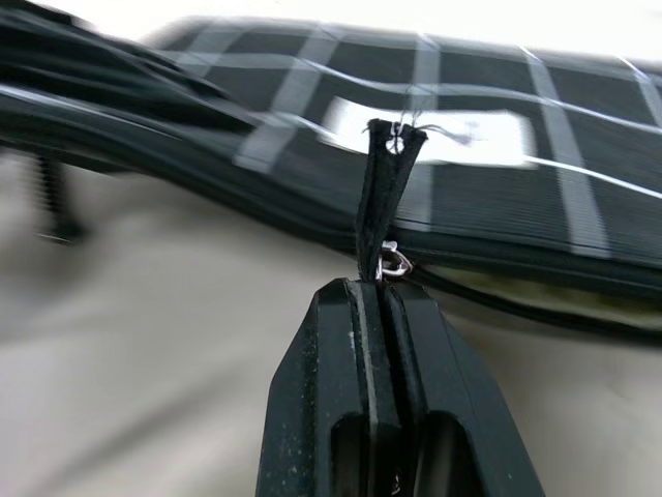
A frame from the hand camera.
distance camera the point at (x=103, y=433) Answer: 11.1 cm
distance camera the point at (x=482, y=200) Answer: 11.5 cm
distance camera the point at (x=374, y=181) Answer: 9.3 cm
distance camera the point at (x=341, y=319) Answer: 7.0 cm
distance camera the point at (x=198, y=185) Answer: 11.2 cm
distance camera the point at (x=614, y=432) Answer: 10.0 cm
